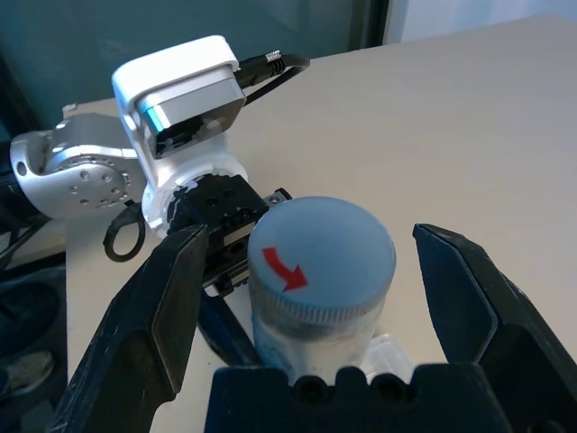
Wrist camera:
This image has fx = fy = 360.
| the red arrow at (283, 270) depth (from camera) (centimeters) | 12.2 |
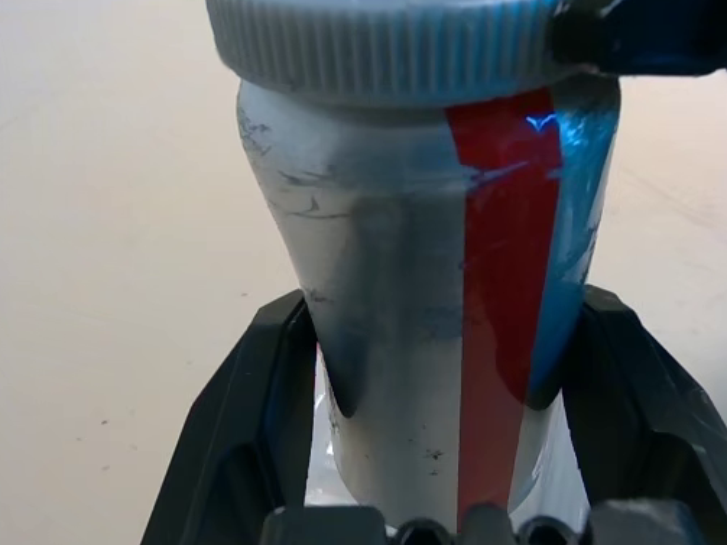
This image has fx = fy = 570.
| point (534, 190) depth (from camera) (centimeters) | 7.0 |
